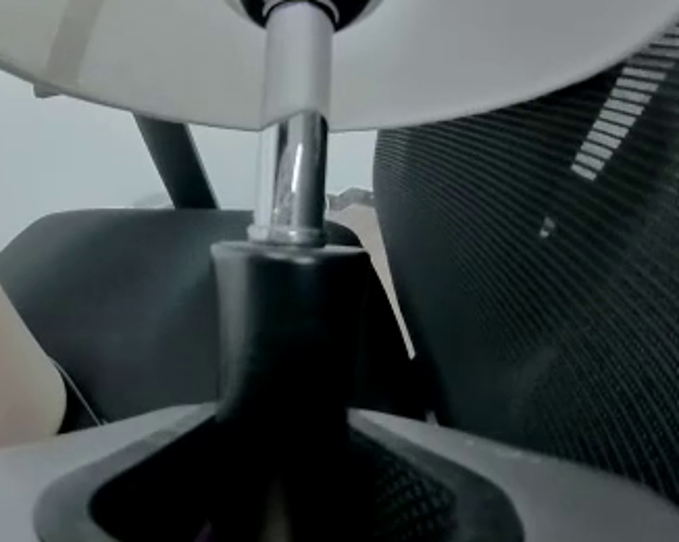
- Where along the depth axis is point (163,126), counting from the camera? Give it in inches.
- It's roughly 11.2 in from the lens.
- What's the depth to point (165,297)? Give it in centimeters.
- Roughly 22.6 cm.
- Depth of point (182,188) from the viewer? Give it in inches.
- 12.8 in.
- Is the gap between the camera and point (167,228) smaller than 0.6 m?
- Yes.
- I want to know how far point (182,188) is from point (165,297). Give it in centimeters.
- Around 16.0 cm.
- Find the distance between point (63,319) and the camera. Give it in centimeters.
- Close to 19.9 cm.
